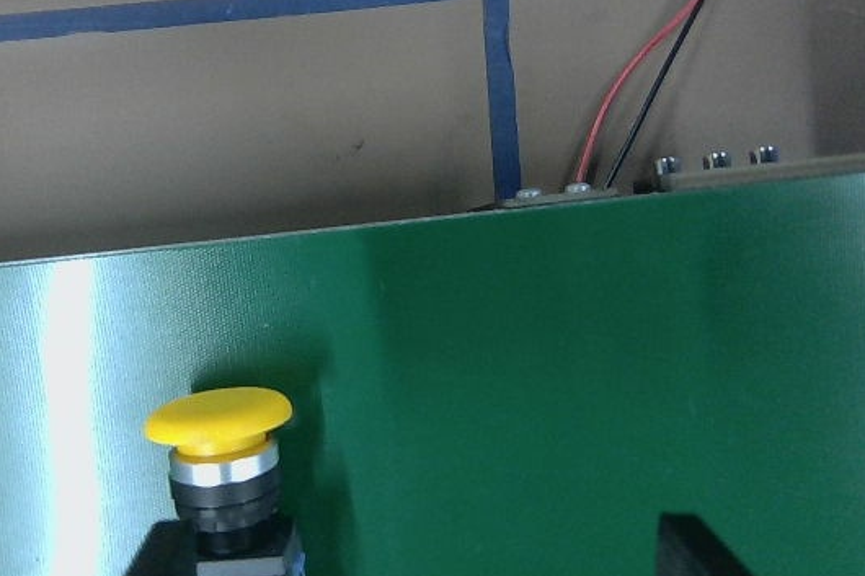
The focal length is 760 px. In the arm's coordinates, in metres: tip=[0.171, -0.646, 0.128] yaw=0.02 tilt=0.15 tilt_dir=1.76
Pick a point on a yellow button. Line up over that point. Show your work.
Yellow button: pixel (222, 475)
Going straight down, the gripper lands at: (412, 465)
Gap right in the image ~ -0.051 m
Gap up in the image ~ 0.004 m
Image right, in the arm's axes = (cos(yaw), sin(yaw)) = (cos(0.02), sin(0.02)) = (1.000, 0.020)
Image up, in the arm's axes = (-sin(yaw), cos(yaw)) = (-0.020, 1.000)
Move = gap right * image right + gap up * image up = -0.051 * (1.000, 0.020) + 0.004 * (-0.020, 1.000) = (-0.051, 0.003) m
Goal = tip + move = (0.171, -0.646) + (-0.051, 0.003) = (0.120, -0.643) m
Distance to move = sqrt((-0.051)**2 + 0.003**2) = 0.051 m
Lined up before moving (within 0.02 m)? 0.051 >= 0.02, so no
